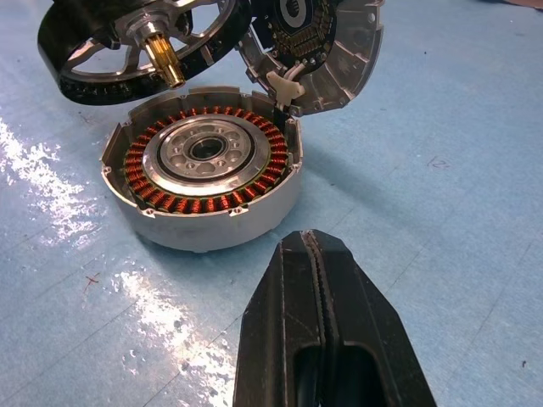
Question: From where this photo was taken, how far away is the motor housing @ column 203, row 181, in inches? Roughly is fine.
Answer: 6

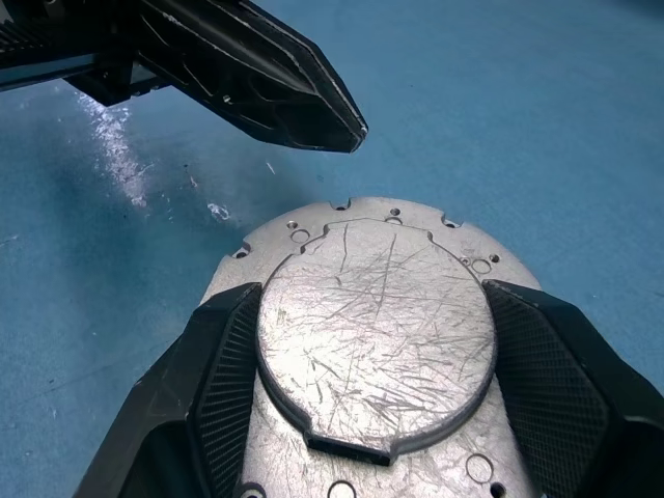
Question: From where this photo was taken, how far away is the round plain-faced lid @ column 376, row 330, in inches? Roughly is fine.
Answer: 4

